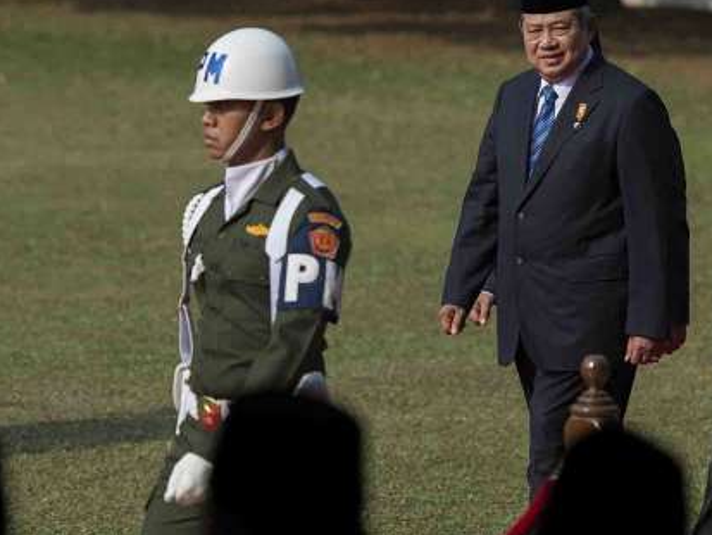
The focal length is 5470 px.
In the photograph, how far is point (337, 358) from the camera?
3069 centimetres

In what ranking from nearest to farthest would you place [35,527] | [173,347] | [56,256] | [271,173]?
[271,173] < [35,527] < [173,347] < [56,256]

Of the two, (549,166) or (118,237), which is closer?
(549,166)

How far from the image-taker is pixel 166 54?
63.9 m

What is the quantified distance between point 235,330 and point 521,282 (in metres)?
3.96

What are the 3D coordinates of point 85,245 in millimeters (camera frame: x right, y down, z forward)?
(-1941, -154, 39270)

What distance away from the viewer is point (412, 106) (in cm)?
5613

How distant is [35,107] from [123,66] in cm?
619

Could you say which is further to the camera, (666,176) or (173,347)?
(173,347)

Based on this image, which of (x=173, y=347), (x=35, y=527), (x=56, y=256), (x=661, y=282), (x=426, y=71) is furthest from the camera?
(x=426, y=71)

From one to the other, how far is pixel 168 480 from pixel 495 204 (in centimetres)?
456

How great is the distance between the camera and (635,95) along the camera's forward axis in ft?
59.4

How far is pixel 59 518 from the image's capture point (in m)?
22.3

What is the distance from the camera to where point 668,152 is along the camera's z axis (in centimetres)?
1819

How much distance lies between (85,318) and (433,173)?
14.5 metres

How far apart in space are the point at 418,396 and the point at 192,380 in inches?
529

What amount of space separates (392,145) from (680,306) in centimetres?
3265

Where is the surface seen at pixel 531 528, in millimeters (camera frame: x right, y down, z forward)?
(416, 617, 12933)

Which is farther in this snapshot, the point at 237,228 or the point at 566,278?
the point at 566,278

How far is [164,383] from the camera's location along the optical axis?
29.1m

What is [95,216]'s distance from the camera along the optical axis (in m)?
42.0

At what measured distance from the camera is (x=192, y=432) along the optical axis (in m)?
14.7

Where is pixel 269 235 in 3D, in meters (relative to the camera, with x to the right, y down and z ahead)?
(-0.23, -0.08, 14.38)
